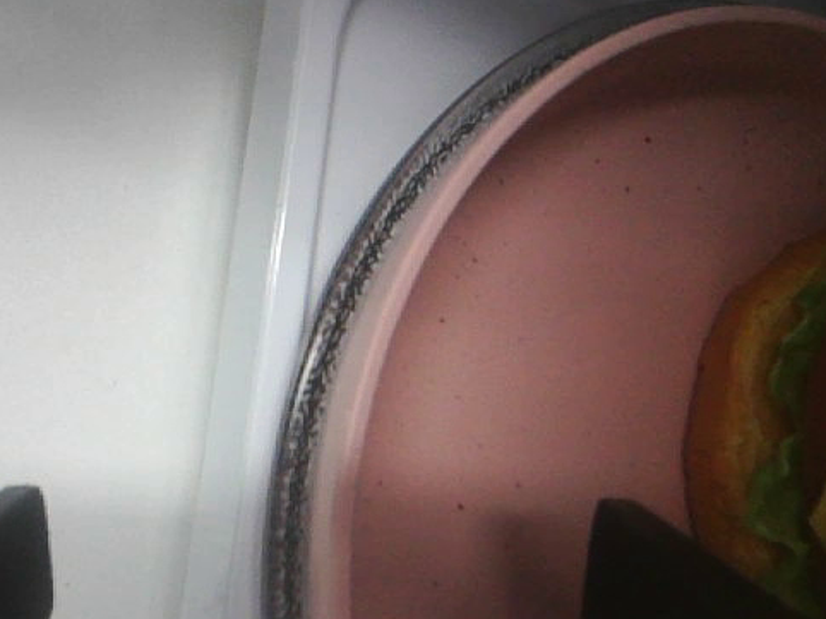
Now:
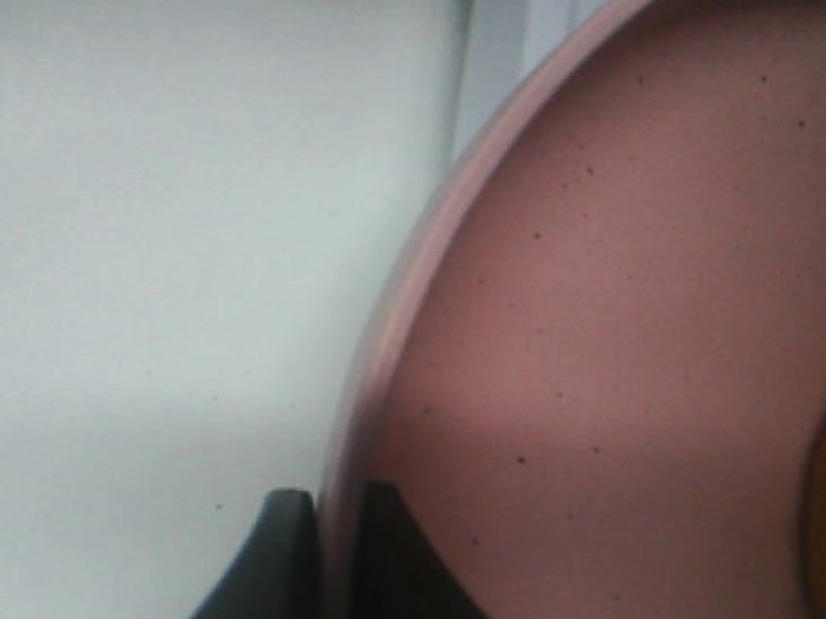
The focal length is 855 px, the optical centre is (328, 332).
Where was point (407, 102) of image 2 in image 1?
[172, 298]
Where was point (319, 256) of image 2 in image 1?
[87, 447]
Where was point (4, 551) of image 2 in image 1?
out of view
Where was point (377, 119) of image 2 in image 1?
[144, 314]
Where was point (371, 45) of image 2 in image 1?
[136, 247]
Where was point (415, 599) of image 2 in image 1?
on the gripper
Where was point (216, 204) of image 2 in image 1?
out of view
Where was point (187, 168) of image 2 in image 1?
out of view
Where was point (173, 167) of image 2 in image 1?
out of view
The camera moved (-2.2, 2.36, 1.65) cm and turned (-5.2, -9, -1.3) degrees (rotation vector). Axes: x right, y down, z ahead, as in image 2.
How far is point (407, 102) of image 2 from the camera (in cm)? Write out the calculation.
Same point in image 1: (172, 298)
Lens distortion: small
Without the rotation = (172, 298) rotated by (5.2, 9, 1.3) degrees = (309, 219)
Parallax in y = 219 − 102 = 117 px
Pixels from centre = 219 − 332 = -113 px
Depth = (focal length × move down − pixels from centre × move ahead) / parallax = (855 × 2.36 − (-113) × 1.65) / 117 = (2017.8 − (-186.45)) / 117 = 2204.25 / 117 = 18.8 cm
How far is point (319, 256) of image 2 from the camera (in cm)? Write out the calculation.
Same point in image 1: (87, 447)
Lens distortion: small
Without the rotation = (87, 447) rotated by (5.2, 9, 1.3) degrees = (227, 362)
Parallax in y = 362 − 256 = 106 px
Pixels from centre = 362 − 332 = 30 px
Depth = (focal length × move down − pixels from centre × move ahead) / parallax = (855 × 2.36 − 30 × 1.65) / 106 = (2017.8 − 49.5) / 106 = 1968.3 / 106 = 18.6 cm
